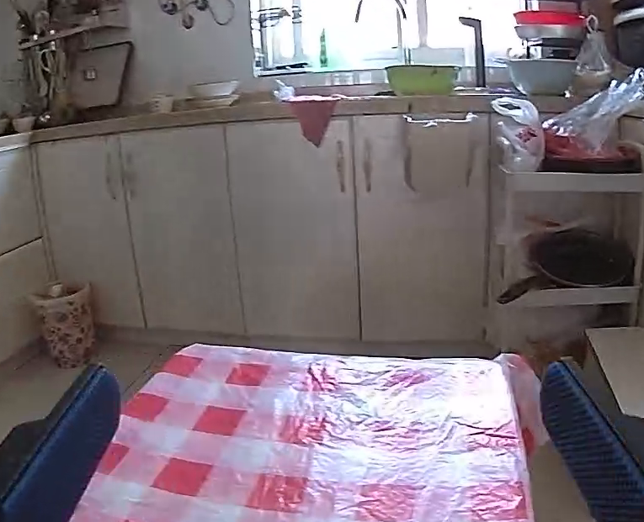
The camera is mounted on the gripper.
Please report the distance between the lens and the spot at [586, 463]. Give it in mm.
About 94 millimeters.

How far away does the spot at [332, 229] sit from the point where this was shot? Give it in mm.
Maybe 1467 millimeters.

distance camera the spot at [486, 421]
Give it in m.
The camera is 0.58 meters from the spot at [486, 421].

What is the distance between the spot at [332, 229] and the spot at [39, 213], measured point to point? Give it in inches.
Best guess: 42 inches.

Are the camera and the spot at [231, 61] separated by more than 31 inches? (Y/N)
Y

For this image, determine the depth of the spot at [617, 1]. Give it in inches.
Maybe 55 inches.

